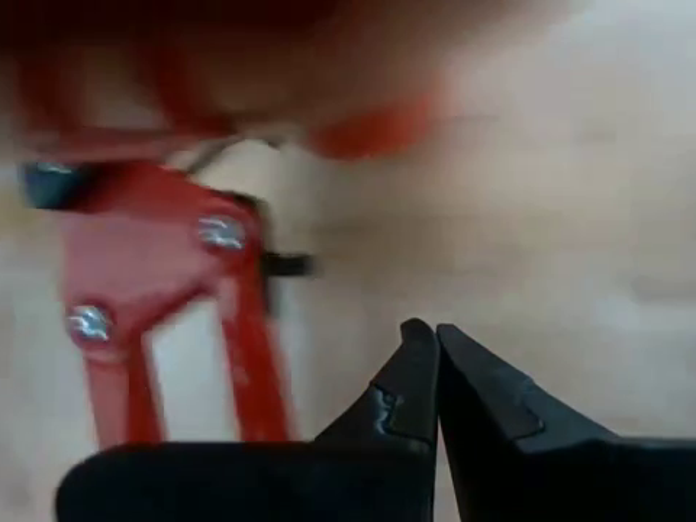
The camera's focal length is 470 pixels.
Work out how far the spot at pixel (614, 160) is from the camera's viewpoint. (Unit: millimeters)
Maybe 119 mm.
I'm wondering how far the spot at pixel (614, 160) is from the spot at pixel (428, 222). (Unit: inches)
My estimate is 2.1 in.
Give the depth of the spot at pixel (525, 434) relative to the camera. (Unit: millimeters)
I'd say 57 mm.
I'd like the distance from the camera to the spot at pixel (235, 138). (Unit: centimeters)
15.9 cm from the camera.
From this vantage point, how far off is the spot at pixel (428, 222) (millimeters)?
Its depth is about 134 mm.
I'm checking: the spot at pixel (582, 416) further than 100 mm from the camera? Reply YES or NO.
NO.
